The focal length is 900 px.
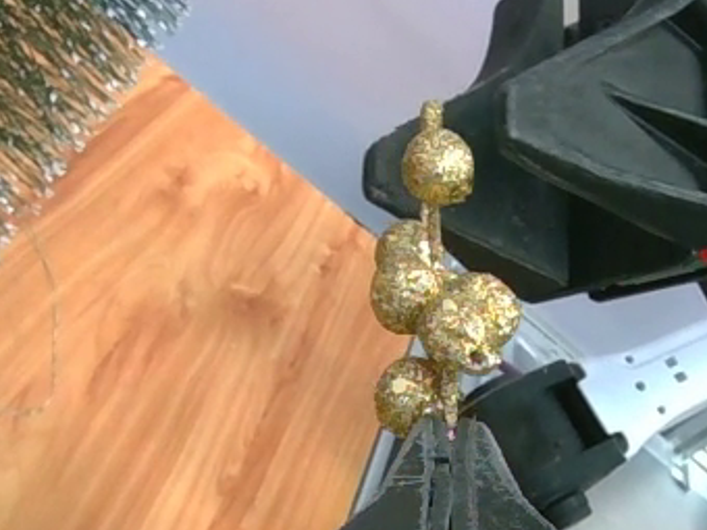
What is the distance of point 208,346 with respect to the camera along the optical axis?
0.555 meters

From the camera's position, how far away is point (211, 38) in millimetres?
741

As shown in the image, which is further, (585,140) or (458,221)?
(458,221)

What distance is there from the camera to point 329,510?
1.737 ft

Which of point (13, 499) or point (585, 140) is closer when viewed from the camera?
point (585, 140)

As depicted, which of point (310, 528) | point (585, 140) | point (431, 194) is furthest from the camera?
point (310, 528)

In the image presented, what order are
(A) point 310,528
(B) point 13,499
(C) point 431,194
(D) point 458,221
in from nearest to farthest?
(C) point 431,194 → (D) point 458,221 → (B) point 13,499 → (A) point 310,528

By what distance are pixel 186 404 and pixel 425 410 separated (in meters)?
0.389

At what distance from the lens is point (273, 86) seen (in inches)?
29.62

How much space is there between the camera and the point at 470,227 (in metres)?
0.222

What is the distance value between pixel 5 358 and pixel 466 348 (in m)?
0.378

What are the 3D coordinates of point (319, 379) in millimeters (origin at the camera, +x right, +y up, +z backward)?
(-21, -76, -595)

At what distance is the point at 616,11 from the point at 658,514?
58.9 centimetres

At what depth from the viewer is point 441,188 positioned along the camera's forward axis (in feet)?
0.529

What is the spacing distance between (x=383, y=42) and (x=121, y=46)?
0.516m

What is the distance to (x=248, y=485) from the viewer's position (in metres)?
0.505

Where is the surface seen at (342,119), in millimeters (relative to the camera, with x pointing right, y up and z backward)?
(-7, 119, -757)

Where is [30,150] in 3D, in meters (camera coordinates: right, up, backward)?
(-0.078, 0.027, -0.232)

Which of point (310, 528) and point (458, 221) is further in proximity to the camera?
point (310, 528)

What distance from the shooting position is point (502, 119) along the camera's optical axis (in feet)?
0.572

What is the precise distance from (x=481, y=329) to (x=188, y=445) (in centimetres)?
38.5

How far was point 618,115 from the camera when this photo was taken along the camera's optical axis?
197 millimetres

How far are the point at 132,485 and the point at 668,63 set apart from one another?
349 millimetres
